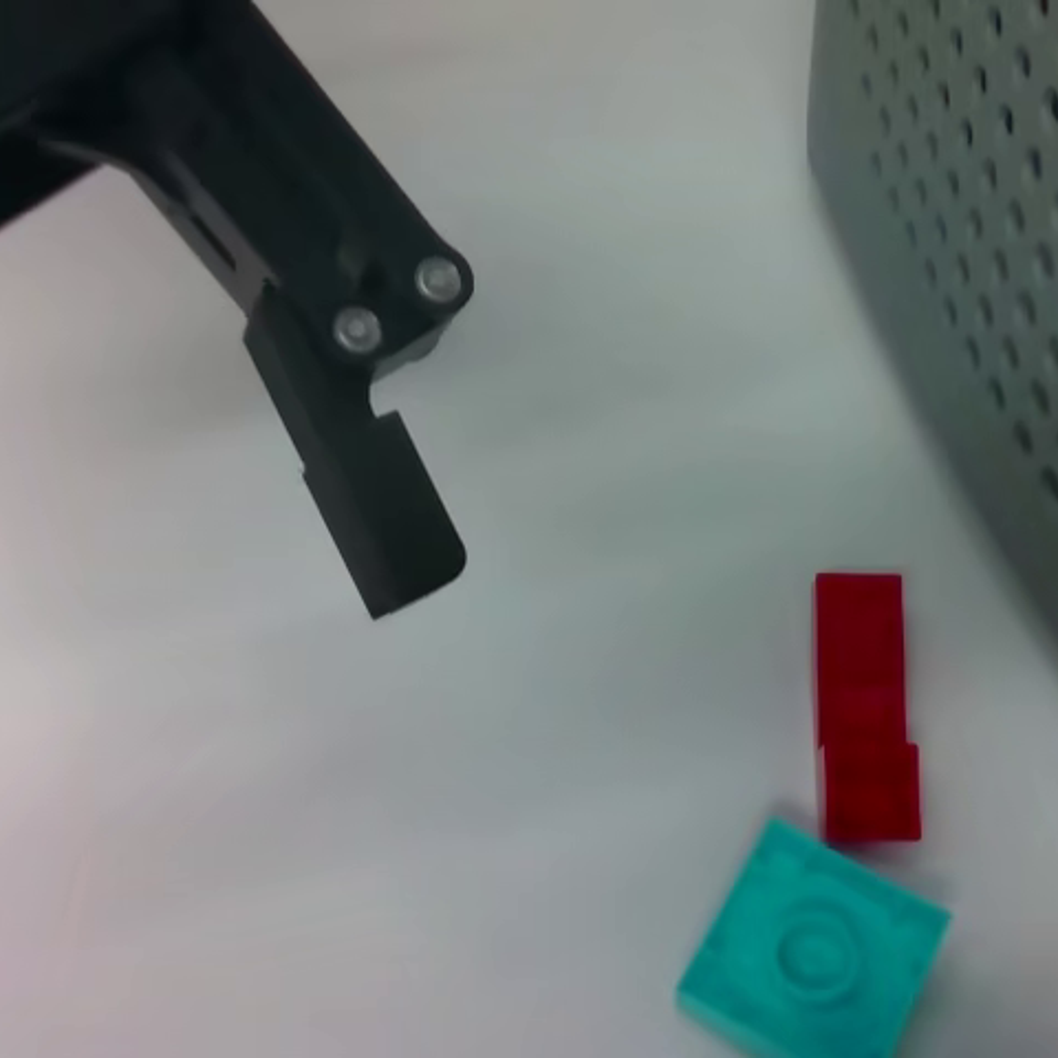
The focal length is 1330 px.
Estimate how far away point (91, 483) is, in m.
0.262
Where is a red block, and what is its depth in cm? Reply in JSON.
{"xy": [867, 706], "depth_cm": 22.6}
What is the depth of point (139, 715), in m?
0.234
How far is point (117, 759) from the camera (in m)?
0.229
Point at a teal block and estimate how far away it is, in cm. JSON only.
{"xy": [816, 968], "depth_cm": 20.3}
